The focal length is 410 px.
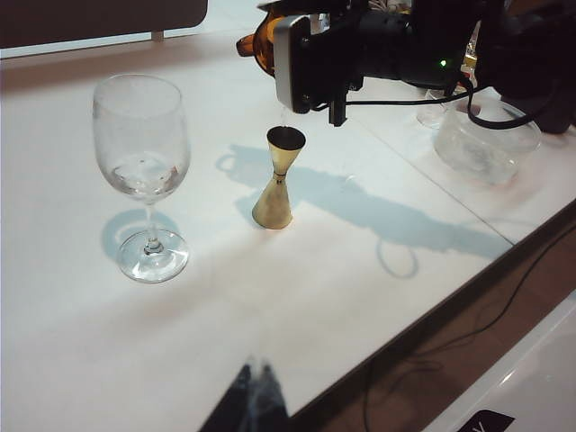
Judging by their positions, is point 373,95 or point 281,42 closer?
point 281,42

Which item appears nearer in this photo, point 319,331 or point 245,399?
point 245,399

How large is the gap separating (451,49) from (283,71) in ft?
0.465

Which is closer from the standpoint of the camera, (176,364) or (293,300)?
(176,364)

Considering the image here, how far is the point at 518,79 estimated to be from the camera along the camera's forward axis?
33.7cm

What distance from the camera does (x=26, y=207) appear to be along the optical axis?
0.473m

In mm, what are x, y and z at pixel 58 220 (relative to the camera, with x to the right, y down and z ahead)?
(-271, 3, 469)

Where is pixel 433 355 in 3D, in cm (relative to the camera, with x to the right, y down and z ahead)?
(40.1, 40.2, 119.5)

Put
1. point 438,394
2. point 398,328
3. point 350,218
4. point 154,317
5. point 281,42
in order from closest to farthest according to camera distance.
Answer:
point 281,42 < point 154,317 < point 398,328 < point 350,218 < point 438,394

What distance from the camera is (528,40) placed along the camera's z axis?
0.320 meters

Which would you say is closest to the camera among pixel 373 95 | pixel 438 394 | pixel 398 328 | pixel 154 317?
pixel 154 317

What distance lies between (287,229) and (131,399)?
25.6 cm

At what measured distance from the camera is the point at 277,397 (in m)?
0.379

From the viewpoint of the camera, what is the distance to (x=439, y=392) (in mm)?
1116

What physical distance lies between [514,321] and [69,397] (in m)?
1.346

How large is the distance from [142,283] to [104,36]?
0.510 meters

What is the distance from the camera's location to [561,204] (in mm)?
674

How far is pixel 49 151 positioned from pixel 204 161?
0.650ft

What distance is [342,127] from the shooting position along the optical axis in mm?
713

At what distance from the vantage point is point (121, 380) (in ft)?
1.195

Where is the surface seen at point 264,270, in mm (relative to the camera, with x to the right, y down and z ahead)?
(-37, 62, 474)

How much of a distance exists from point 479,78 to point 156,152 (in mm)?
277

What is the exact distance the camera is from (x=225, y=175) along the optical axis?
1.878 ft
